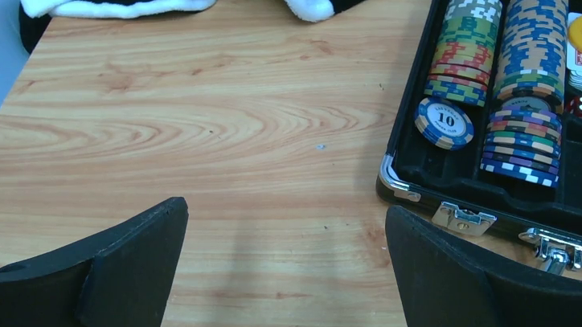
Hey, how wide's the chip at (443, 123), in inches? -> 1.5in
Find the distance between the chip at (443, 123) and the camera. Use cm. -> 22.1cm
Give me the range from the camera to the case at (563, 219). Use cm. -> 18.3cm
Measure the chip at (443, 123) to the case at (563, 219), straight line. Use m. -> 0.083m
